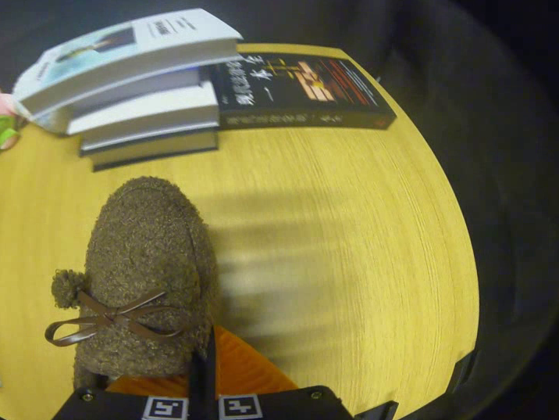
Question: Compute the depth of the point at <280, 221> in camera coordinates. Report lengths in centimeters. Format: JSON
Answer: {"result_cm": 27.5}

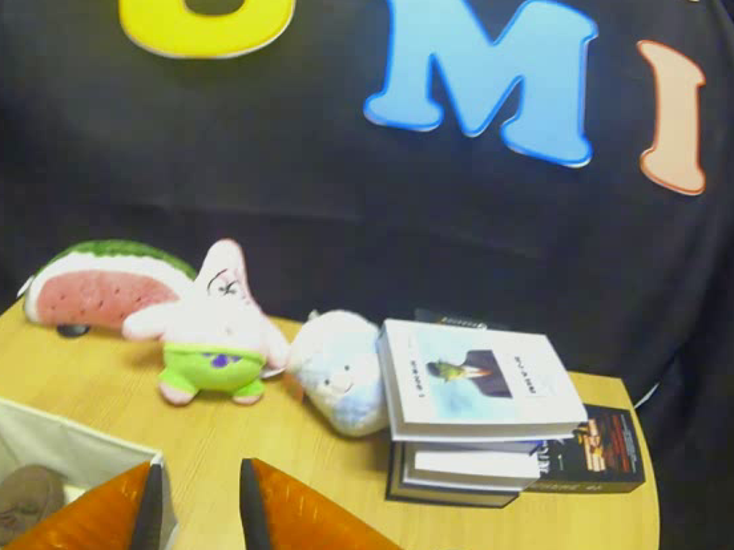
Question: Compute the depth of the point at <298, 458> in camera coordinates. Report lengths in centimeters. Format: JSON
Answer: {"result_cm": 48.1}

